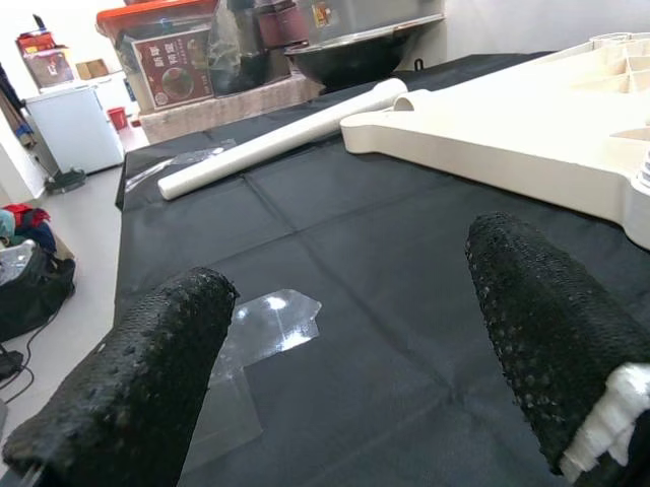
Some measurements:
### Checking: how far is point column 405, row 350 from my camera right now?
The camera is 21 cm from point column 405, row 350.

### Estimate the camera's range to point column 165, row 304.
Looks like 8 cm.

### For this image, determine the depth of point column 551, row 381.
I'd say 7 cm.

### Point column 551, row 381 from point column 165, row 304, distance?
Just about 7 cm.

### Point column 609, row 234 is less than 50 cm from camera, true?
Yes

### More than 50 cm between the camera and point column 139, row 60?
Yes

